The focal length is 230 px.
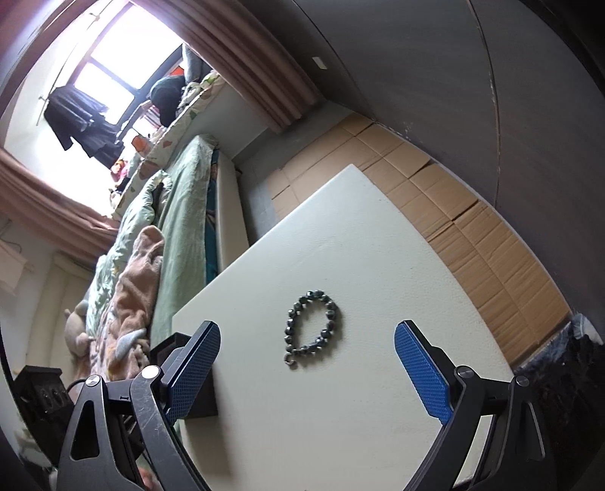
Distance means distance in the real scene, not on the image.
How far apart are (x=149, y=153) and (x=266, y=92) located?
3.147 ft

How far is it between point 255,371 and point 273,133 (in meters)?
1.678

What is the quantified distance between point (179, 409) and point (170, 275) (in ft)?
1.764

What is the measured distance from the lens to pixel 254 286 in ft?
0.997

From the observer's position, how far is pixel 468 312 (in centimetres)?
14.3

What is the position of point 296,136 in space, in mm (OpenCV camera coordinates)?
(-62, -805, 1360)

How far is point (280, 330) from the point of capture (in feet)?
0.815

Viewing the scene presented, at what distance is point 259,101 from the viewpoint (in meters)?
1.200

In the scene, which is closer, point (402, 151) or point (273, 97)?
point (402, 151)

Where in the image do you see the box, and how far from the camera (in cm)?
(205, 397), 24.7 cm

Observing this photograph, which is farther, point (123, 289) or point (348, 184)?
point (123, 289)

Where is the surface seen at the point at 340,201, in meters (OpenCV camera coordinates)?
(0.041, -0.071, 0.273)

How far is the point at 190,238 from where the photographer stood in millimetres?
638

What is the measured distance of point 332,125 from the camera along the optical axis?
1.187 metres

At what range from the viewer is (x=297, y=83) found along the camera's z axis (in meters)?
1.195

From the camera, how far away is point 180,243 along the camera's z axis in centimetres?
59.2

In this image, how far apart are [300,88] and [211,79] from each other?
0.601 m

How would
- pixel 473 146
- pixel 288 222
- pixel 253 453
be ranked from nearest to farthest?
pixel 253 453
pixel 288 222
pixel 473 146
